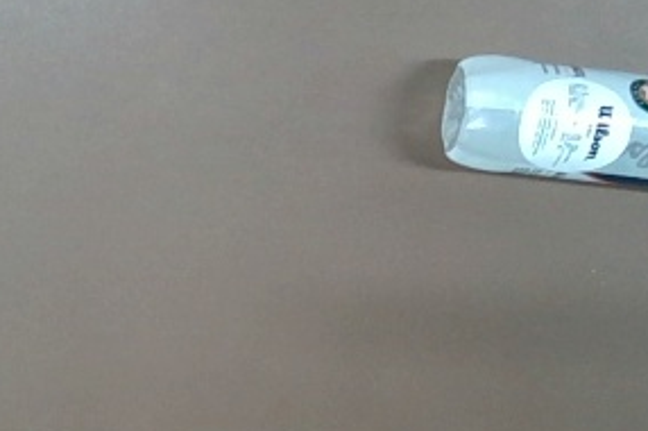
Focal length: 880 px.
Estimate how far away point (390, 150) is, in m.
0.626
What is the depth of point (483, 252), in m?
0.637
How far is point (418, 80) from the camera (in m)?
0.617
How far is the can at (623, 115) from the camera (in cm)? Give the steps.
Actual size ≈ 6.9 cm
Opposite edges: (616, 182), (629, 74)
Size in the image = √((629 - 616)² + (182 - 74)²) = 109 px
Depth = focal length · actual size / size in the image = 880 · 6.9 / 109 = 55.7 cm
